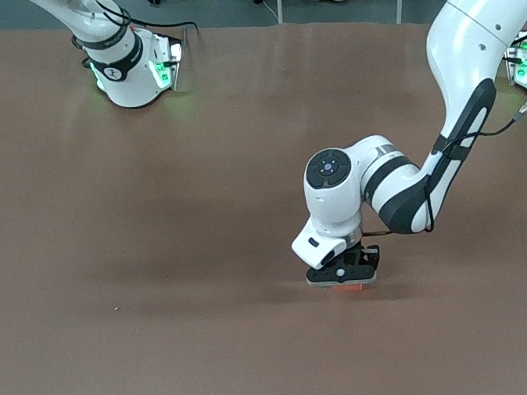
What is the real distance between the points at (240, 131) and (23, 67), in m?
0.614
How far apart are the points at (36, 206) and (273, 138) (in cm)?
57.4
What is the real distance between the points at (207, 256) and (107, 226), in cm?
24.9
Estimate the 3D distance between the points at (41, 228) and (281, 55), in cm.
71.6
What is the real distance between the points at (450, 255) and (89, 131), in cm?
92.7
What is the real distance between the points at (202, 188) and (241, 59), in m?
0.384
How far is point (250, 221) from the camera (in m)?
1.178
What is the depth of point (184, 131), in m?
1.264
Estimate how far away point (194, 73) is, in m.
1.336
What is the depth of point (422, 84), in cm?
129.6
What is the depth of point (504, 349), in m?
1.061
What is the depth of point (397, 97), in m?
1.286
